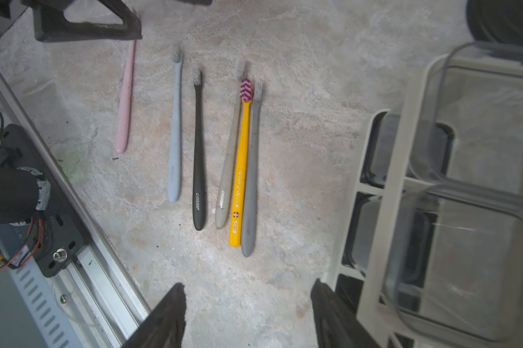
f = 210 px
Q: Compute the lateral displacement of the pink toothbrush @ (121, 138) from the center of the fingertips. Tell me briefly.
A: Close to 0.171 meters to the left.
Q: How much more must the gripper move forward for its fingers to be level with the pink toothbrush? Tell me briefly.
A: 0.201 meters ahead.
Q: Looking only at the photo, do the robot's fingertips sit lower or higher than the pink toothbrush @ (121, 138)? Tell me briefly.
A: In the photo, the robot's fingertips appear lower than the pink toothbrush @ (121, 138).
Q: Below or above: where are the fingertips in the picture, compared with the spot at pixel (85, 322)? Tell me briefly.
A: In the picture, the fingertips are above the spot at pixel (85, 322).
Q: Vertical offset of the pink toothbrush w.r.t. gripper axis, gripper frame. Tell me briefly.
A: Moving 0.004 meters up aligns it.
